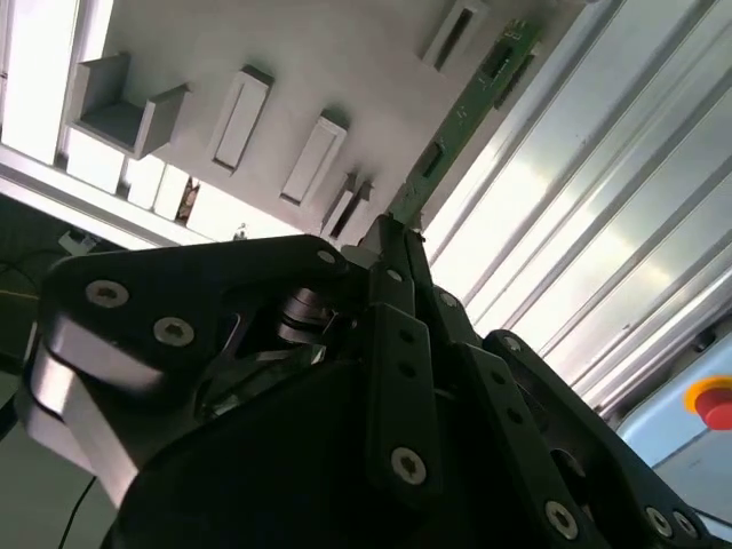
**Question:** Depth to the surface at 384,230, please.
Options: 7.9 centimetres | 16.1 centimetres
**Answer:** 16.1 centimetres

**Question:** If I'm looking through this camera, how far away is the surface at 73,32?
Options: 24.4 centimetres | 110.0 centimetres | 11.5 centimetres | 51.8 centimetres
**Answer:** 24.4 centimetres

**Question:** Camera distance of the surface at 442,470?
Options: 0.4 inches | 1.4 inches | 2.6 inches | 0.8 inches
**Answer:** 2.6 inches

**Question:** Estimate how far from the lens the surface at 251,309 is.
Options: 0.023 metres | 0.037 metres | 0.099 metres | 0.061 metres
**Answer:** 0.099 metres

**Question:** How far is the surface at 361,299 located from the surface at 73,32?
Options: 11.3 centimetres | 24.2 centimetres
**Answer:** 24.2 centimetres

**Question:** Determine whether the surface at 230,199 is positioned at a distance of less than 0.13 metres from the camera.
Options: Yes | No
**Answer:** No

